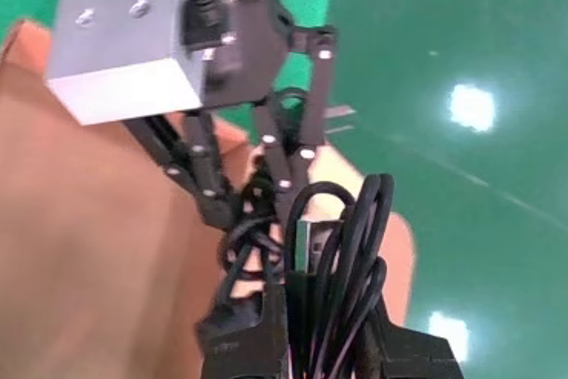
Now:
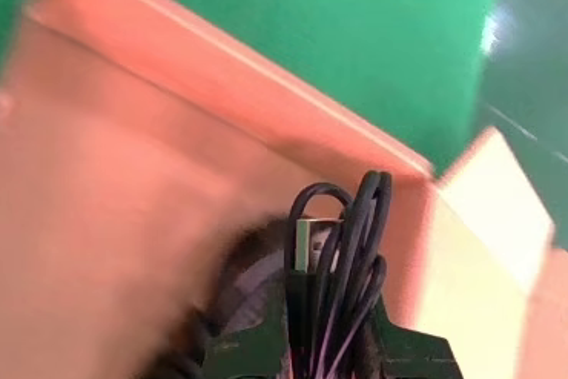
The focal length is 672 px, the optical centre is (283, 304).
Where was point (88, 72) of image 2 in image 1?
[43, 97]
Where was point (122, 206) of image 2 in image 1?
[64, 168]
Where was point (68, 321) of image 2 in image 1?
[33, 228]
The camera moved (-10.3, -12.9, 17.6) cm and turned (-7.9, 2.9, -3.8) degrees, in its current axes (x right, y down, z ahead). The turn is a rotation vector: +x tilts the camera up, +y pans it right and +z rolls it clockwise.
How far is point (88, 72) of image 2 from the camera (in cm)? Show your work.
In image 1: (43, 97)
Lens distortion: small
Corrected for the turn = (43, 97) rotated by (7.9, -2.9, 3.8) degrees = (8, -33)
Disparity in y = -33 - 72 = -105 px
Pixels from centre = -33 - 304 = -337 px
Depth = (focal length * move down - pixels from centre * move ahead) / disparity = (672 * (-12.9) - (-337) * 17.6) / (-105) = (-8668.8 - (-5931.2)) / (-105) = -2737.6 / (-105) = 26.1 cm
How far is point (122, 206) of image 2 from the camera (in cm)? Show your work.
In image 1: (64, 168)
Lens distortion: small
Corrected for the turn = (64, 168) rotated by (7.9, -2.9, 3.8) degrees = (29, 48)
Disparity in y = 48 - 206 = -158 px
Pixels from centre = 48 - 304 = -256 px
Depth = (focal length * move down - pixels from centre * move ahead) / disparity = (672 * (-12.9) - (-256) * 17.6) / (-158) = (-8668.8 - (-4505.6)) / (-158) = -4163.2 / (-158) = 26.3 cm
